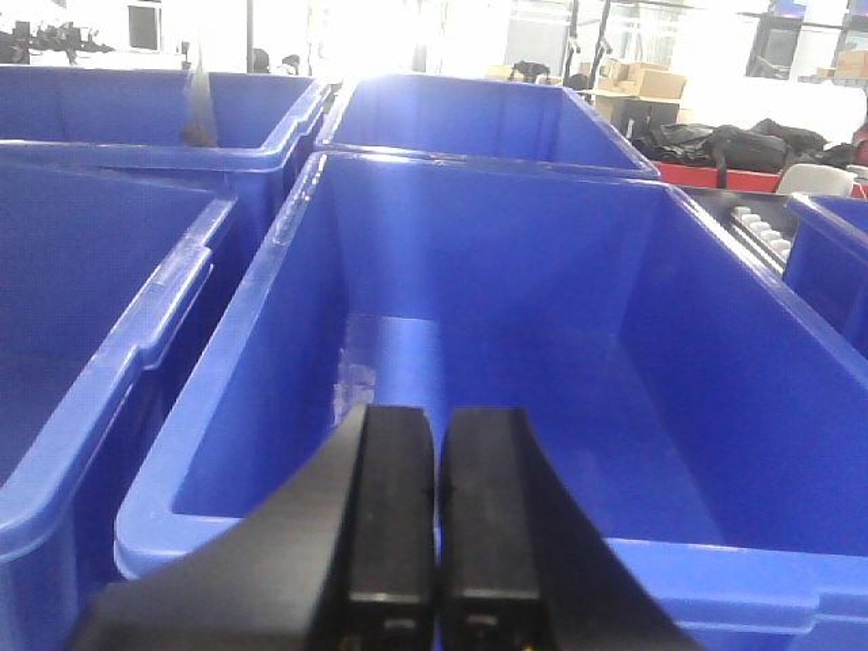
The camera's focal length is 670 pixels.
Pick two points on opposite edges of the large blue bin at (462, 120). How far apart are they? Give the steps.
Actual size ≈ 33.7 cm
Endpoints: (333, 109), (620, 135)
Size in the image = sqrt((620 - 333)^2 + (135 - 109)^2) = 288 px
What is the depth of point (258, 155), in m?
0.521
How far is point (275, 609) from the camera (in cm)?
6.1
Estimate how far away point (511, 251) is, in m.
0.651
